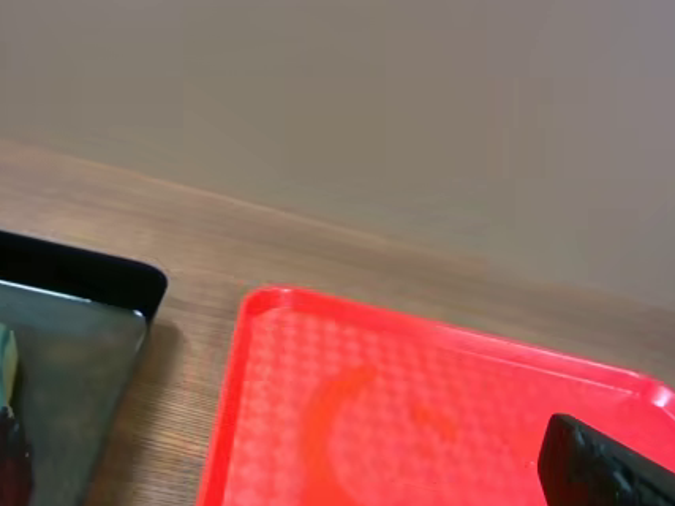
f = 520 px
The surface at column 505, row 8 is at a depth of 527 millimetres.
The range from the camera to the surface at column 535, row 386 is 450 millimetres.
The camera sees the surface at column 299, row 67 at a depth of 543 millimetres.
In this image, the depth of the surface at column 367, row 70 is roughly 549 millimetres.
The surface at column 231, row 160 appears at a camera distance of 587 millimetres.
In this image, the depth of the surface at column 62, row 7 is roughly 501 millimetres.
From the viewpoint of this photo, the surface at column 408, row 187 is 614 millimetres away.
The segment joining the surface at column 367, row 70 and the surface at column 62, row 7 has a length of 321 millimetres.
